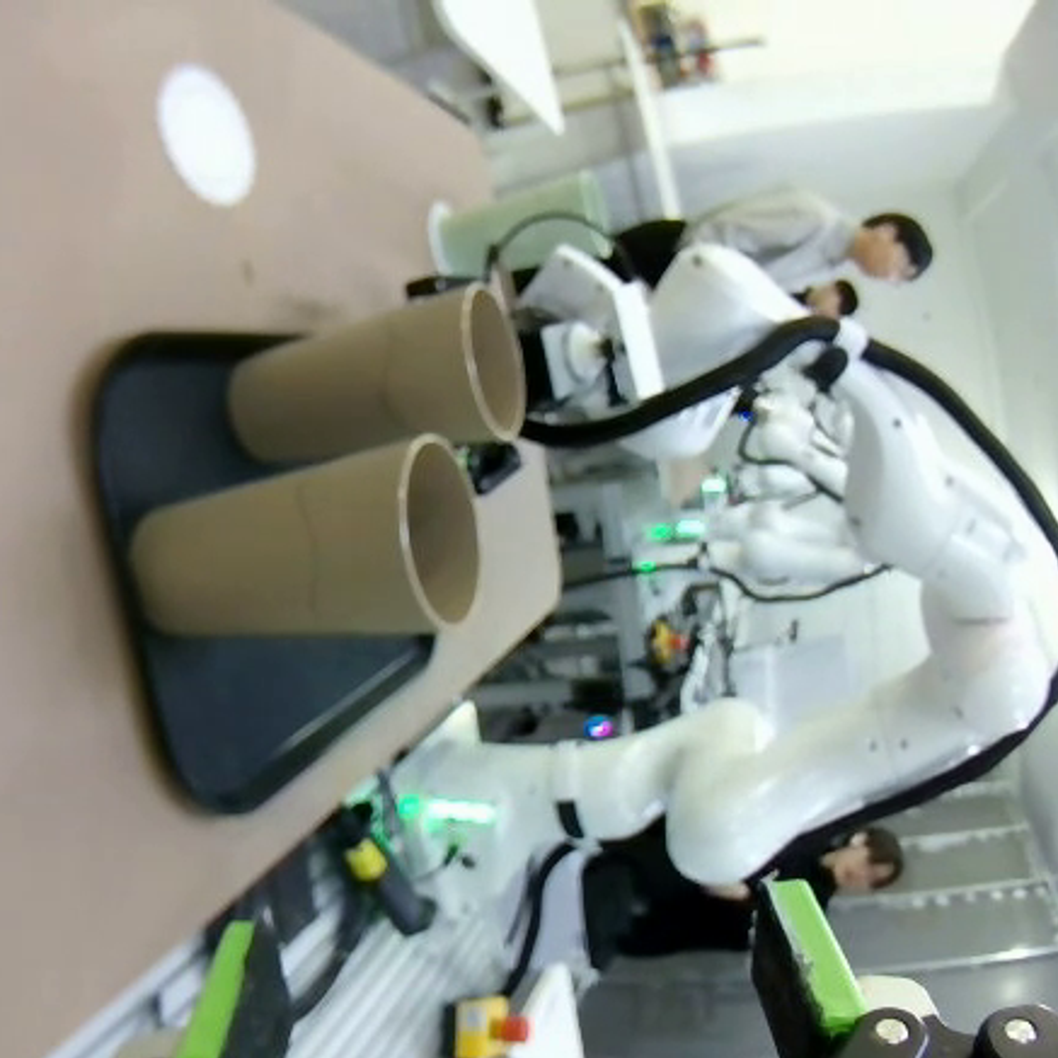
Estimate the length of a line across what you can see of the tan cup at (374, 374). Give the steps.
True span ≈ 17.1 cm
Edge pixels: (230, 388), (522, 361)
Apparent span = √((522 - 230)² + (388 - 361)²) = 293 px
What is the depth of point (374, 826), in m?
0.844
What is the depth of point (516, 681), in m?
2.761
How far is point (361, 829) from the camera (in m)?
0.815
